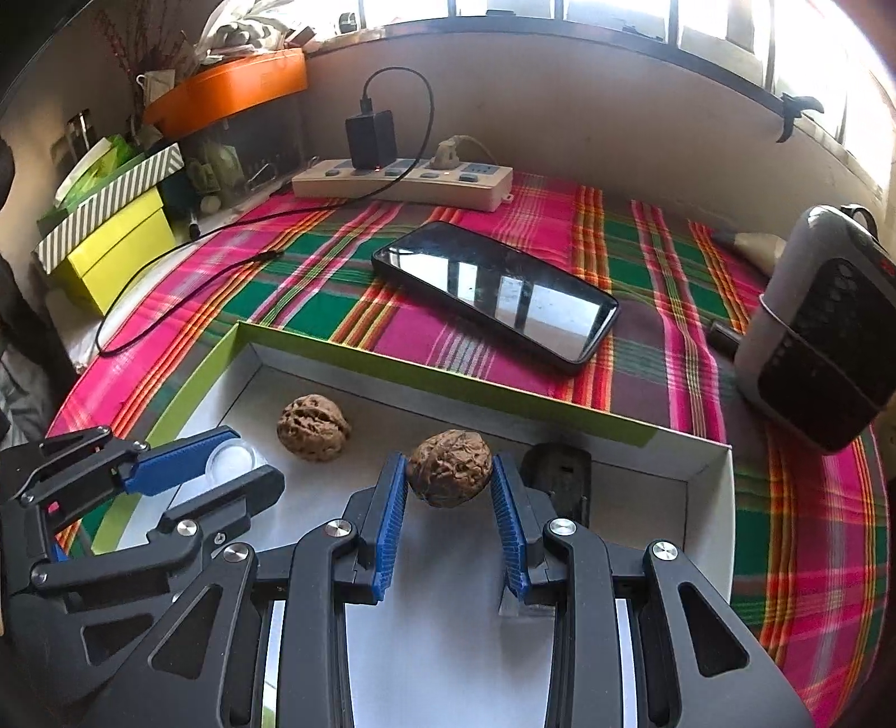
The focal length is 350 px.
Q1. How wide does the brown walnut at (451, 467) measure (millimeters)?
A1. It measures about 30 mm.

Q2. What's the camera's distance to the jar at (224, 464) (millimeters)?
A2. About 119 mm.

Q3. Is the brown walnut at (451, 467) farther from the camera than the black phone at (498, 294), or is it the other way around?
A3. The black phone is more distant.

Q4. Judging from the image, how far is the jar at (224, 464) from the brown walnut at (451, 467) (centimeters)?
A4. About 9.5 cm, straight-line.

